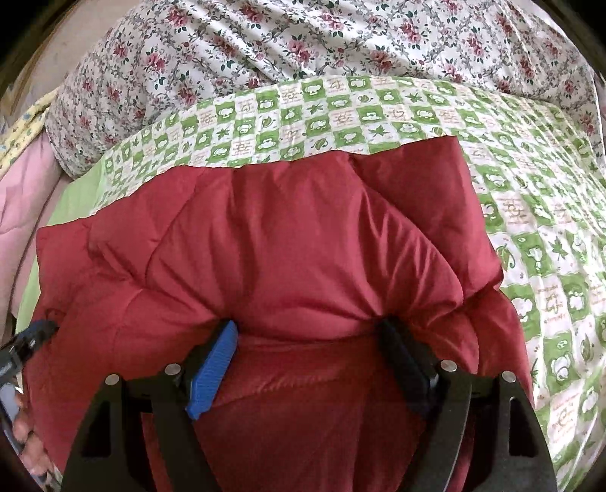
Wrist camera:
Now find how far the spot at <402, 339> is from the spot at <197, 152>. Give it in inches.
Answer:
15.9 inches
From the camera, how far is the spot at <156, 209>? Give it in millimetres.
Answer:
109 millimetres
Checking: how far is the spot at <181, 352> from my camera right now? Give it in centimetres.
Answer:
9.6 centimetres
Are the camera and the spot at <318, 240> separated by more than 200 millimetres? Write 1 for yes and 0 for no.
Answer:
0
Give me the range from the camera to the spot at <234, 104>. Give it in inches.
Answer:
13.2 inches
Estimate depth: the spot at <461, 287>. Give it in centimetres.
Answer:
9.0 centimetres
